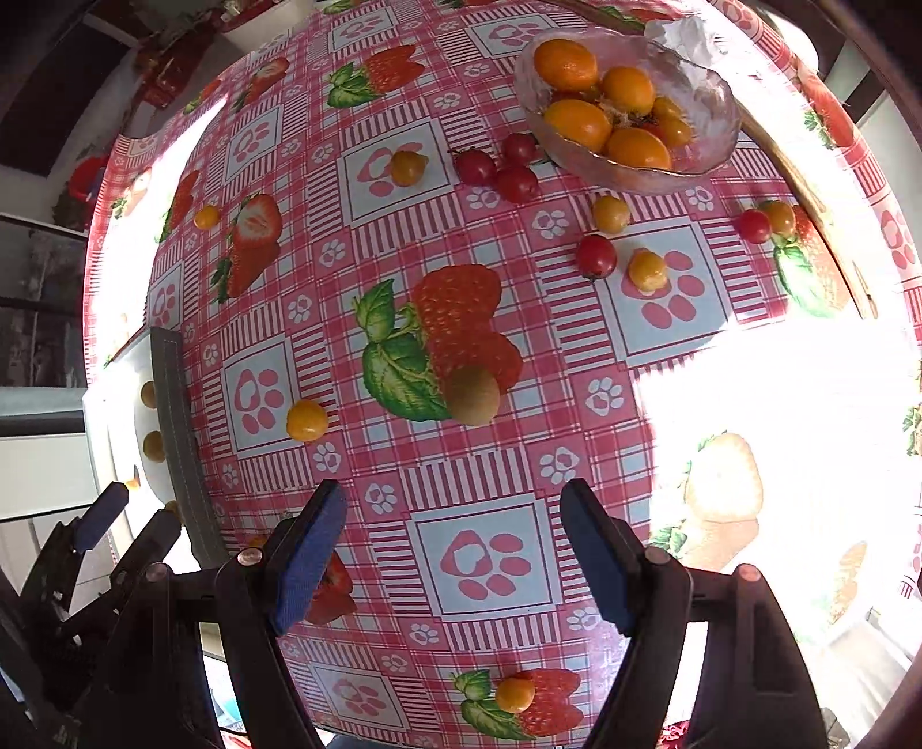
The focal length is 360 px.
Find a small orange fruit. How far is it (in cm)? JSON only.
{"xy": [308, 420], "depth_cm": 18.1}
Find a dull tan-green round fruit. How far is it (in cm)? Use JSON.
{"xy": [473, 395], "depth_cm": 15.5}
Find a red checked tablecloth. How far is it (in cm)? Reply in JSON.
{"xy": [461, 461], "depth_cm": 17.6}
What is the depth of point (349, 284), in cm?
19.3
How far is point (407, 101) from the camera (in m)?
0.187
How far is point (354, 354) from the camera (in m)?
0.192
